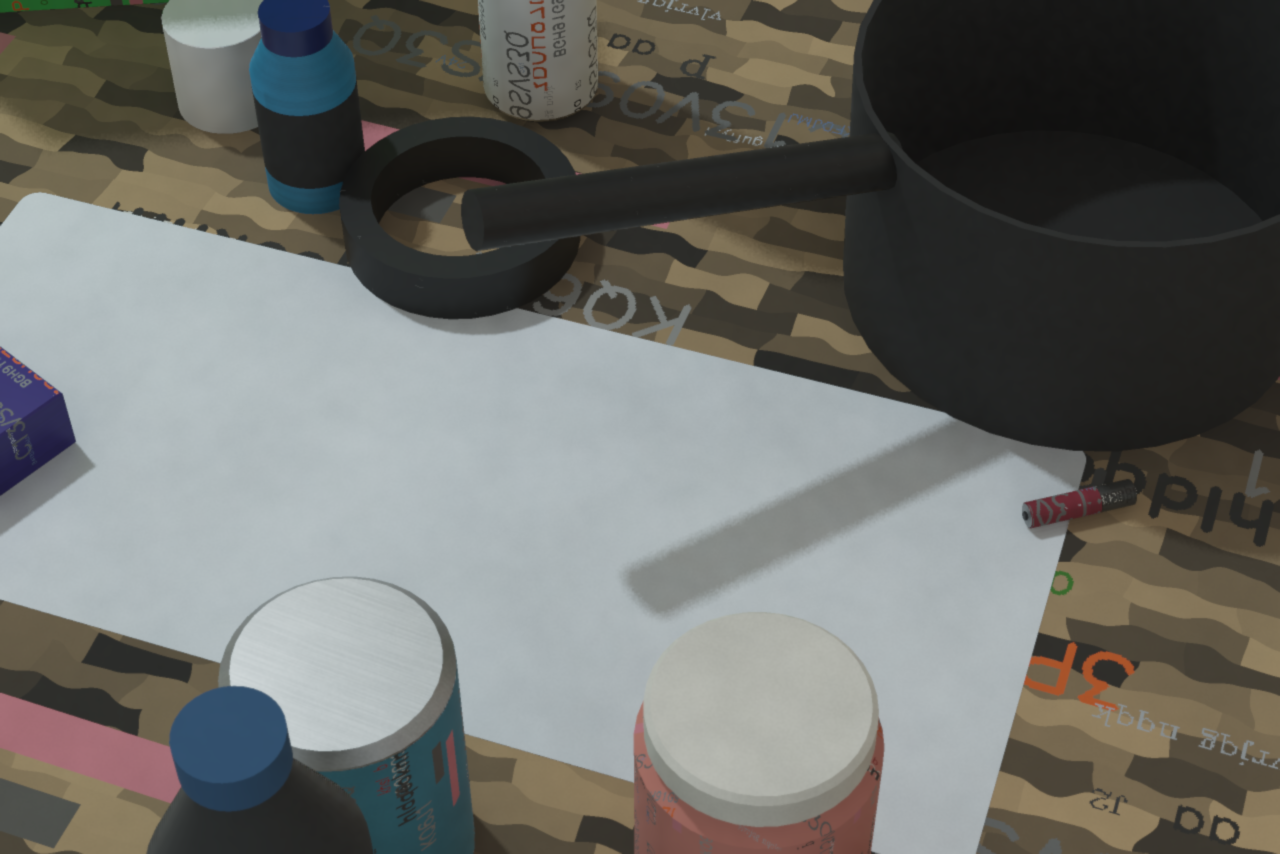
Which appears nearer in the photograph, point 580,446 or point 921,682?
point 921,682

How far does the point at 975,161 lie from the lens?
1.024m

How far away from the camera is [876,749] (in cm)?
68.3

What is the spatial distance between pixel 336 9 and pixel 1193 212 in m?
0.417

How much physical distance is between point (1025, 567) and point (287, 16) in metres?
0.377

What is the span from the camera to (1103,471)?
35.72 inches

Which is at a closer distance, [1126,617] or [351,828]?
[351,828]

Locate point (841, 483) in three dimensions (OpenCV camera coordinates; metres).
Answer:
(0.080, 0.022, 0.903)

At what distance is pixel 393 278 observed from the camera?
95.6 centimetres

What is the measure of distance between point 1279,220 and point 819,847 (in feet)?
1.036

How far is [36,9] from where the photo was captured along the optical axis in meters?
1.104

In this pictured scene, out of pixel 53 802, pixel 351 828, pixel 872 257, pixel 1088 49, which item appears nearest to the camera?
pixel 351 828

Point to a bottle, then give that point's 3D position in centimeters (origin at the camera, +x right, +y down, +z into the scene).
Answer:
[305, 105], at (-14.1, -13.5, 96.3)

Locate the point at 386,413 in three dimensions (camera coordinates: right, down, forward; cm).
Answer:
(-10.3, -0.5, 92.9)

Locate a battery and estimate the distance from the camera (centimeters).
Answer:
(1079, 503), 88.3 centimeters

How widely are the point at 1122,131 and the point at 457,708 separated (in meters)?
0.470

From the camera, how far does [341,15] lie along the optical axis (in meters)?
1.103

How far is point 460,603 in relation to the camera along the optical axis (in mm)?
864

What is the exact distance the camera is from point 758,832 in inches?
26.08
